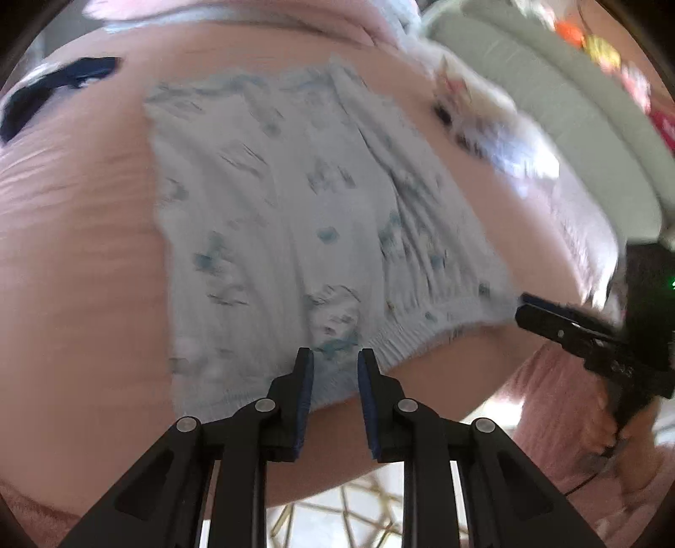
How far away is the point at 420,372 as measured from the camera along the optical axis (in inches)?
6.73

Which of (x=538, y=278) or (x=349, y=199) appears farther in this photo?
(x=538, y=278)

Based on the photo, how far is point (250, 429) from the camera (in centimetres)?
6.9

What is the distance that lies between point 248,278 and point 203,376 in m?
0.064

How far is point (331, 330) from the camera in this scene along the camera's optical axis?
15.4 centimetres

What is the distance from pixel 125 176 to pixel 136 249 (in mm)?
81

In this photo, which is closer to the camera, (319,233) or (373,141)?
(319,233)

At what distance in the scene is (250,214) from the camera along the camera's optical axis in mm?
169

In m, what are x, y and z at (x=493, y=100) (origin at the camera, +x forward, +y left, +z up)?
(0.310, -0.290, 0.340)

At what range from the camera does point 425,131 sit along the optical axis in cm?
33.6

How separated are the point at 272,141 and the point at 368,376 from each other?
21.1 centimetres

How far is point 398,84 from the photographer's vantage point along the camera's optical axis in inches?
16.44

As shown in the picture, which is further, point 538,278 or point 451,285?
point 538,278

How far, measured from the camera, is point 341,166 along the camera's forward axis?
0.710 ft

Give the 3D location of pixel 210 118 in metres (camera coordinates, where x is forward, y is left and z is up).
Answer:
(0.198, 0.122, 0.168)

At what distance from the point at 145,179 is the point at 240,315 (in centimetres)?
14.3

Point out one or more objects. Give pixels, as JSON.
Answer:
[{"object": "dark blue garment", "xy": [33, 100]}, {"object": "pink bed sheet", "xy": [76, 253]}]

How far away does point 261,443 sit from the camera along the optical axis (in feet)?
0.219
